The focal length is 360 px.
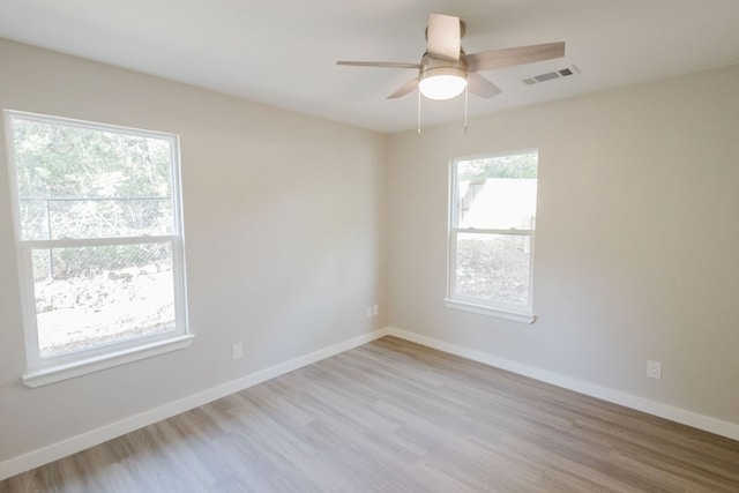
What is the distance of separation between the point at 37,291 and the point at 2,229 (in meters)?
0.40

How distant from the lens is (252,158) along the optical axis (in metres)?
3.07

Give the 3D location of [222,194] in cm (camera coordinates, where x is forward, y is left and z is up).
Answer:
(289, 119, 42)

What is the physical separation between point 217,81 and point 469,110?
216cm

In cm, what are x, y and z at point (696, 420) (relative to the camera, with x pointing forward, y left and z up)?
(254, -232, -124)

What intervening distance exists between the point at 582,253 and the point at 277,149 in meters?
2.79

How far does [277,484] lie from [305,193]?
2.39 metres

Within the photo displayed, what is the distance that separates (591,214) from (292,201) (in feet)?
8.50

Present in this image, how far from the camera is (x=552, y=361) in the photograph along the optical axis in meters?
3.20

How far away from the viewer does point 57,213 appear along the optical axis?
2.23m

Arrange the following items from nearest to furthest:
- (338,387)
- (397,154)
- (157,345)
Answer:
(157,345) → (338,387) → (397,154)

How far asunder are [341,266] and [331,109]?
161 cm

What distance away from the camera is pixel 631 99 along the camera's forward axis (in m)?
2.68

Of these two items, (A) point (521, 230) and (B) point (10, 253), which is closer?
(B) point (10, 253)

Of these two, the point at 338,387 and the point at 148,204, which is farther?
the point at 338,387

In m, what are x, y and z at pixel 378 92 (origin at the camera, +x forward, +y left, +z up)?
(2.83, -0.07, 1.21)

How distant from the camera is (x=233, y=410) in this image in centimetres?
278

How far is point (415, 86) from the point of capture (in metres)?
2.09

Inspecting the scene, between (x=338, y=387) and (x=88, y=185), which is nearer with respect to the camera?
(x=88, y=185)

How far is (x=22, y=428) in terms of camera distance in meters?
2.11

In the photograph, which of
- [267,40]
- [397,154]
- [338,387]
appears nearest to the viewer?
[267,40]

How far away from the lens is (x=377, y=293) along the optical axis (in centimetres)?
440

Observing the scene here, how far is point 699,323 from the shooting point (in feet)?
8.22
